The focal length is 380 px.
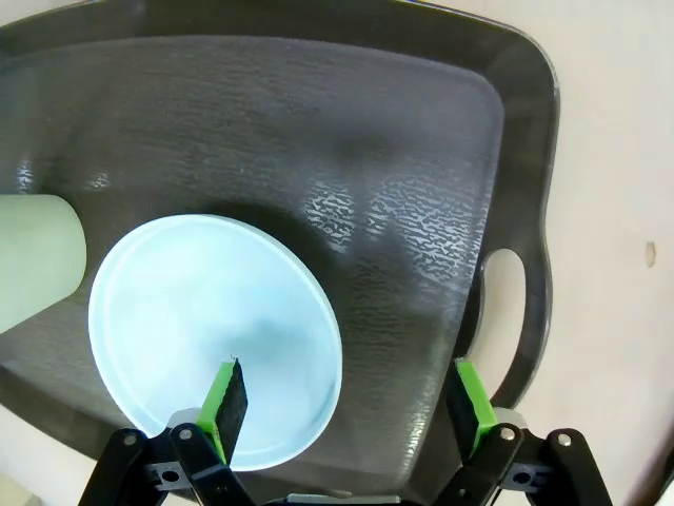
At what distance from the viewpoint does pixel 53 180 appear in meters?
0.190

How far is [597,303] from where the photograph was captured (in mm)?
187

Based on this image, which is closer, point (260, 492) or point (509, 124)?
point (509, 124)

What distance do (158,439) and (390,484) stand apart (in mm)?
169

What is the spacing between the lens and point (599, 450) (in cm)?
20.6

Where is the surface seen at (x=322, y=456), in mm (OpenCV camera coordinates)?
(-12, 118, 212)

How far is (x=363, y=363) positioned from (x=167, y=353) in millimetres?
100

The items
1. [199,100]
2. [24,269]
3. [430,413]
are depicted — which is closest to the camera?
[24,269]

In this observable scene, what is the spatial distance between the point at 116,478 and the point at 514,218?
182 mm

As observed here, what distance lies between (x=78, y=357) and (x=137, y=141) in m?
0.151

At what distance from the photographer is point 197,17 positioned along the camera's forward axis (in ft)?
0.517

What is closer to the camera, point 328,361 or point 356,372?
point 328,361

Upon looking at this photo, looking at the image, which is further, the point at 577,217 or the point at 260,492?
the point at 260,492

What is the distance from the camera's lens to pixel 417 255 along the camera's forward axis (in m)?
0.185

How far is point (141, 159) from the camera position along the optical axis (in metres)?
0.184

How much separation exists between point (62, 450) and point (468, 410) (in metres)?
0.334

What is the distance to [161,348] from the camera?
0.159m

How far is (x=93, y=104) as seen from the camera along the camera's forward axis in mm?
180

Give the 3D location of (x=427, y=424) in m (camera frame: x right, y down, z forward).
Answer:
(0.049, 0.093, 0.202)

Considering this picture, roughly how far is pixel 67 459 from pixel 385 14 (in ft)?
1.304

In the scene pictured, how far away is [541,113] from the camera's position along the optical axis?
151mm

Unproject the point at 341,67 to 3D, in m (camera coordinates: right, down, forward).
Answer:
(0.000, -0.094, 0.170)

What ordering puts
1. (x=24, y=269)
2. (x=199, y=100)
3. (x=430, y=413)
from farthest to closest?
(x=430, y=413)
(x=199, y=100)
(x=24, y=269)
